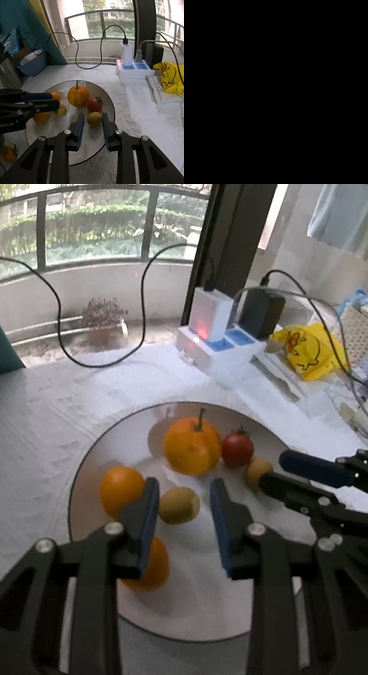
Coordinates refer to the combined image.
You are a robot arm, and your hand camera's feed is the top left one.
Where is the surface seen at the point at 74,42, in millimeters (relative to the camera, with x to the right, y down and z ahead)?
(-391, -1086, 1681)

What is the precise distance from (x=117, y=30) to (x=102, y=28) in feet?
0.98

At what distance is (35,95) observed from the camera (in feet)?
0.42

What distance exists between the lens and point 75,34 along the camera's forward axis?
5.318 ft

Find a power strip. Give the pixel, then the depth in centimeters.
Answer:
(133, 70), 20.3 centimeters

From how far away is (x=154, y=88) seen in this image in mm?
159

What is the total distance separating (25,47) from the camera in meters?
0.31

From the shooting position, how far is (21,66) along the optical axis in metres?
0.24

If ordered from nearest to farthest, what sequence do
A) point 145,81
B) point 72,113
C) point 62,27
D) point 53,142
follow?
point 53,142 < point 72,113 < point 145,81 < point 62,27

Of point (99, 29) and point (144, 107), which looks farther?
point (99, 29)

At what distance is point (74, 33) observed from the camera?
160.0 centimetres

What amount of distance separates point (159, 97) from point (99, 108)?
0.420 feet

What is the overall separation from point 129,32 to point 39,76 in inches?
67.83

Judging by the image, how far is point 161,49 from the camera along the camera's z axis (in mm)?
147

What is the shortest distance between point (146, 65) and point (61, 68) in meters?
0.30

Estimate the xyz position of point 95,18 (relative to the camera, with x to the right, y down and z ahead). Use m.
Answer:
(0.065, -1.416, 1.226)

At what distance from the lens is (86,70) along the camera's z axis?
282mm

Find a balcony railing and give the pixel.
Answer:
[101, 15]

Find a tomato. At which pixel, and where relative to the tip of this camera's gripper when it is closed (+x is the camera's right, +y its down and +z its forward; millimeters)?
(94, 105), offset (2, -14, 16)

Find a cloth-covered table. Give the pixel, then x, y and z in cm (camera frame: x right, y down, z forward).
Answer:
(129, 99), at (7.9, 1.5, 17.2)

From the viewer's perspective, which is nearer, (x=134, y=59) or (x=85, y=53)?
(x=134, y=59)

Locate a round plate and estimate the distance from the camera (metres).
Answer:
[108, 102], 0.144 metres
